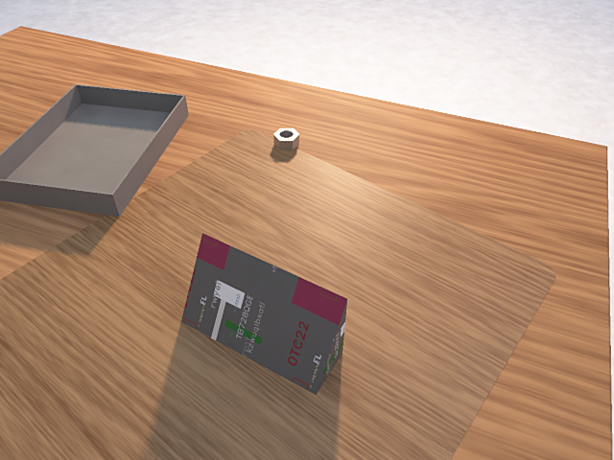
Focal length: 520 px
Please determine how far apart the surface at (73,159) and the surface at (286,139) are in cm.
about 24 centimeters
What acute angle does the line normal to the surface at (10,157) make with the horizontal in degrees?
about 0 deg
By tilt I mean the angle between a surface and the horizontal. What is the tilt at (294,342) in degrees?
about 58 deg
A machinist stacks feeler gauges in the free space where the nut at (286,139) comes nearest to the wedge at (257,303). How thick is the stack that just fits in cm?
about 22 centimeters
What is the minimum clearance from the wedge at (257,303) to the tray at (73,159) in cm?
about 14 centimeters
